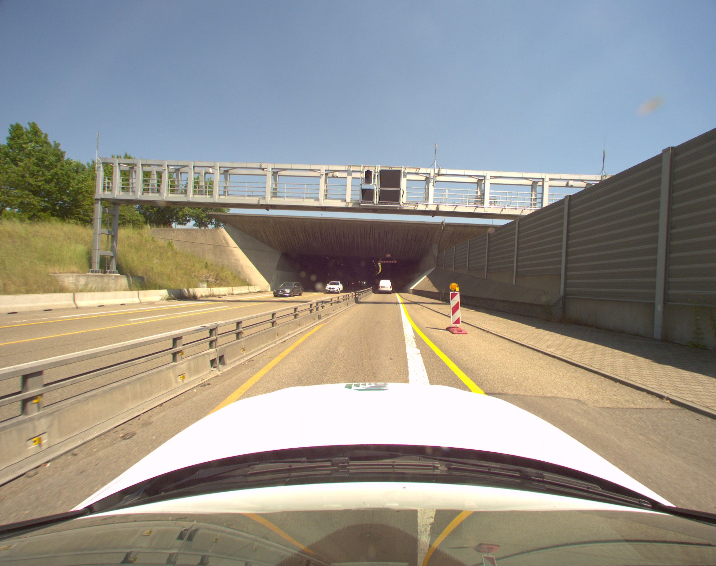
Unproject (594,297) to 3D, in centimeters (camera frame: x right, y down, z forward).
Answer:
(862, 58, 998)

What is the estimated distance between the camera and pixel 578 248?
429 inches

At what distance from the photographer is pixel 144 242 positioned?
27.7 m

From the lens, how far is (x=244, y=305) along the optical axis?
1762 cm

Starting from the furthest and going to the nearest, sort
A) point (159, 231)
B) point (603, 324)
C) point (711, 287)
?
point (159, 231) → point (603, 324) → point (711, 287)

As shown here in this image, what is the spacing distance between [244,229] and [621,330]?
39258 millimetres

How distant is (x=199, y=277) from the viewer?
2887 cm

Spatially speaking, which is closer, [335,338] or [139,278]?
[335,338]

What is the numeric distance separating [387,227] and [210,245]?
2280cm

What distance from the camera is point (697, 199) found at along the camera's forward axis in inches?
269

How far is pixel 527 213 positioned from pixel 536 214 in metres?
3.70

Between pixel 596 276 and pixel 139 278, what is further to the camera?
pixel 139 278

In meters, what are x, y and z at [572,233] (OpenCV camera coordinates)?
(8.82, -1.98, 11.30)

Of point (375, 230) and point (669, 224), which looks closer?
point (669, 224)

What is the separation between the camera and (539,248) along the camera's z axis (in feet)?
44.4

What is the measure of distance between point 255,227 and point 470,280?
29184 mm

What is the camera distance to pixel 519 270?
603 inches

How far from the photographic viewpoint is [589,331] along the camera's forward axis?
9.16 meters

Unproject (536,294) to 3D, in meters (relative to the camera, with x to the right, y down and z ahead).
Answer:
(8.51, 0.61, 13.10)

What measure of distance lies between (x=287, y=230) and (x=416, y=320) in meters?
30.0

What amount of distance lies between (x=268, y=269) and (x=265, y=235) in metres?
4.84

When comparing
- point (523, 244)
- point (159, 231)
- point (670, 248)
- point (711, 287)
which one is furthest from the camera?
point (159, 231)

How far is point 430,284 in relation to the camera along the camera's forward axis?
30939mm
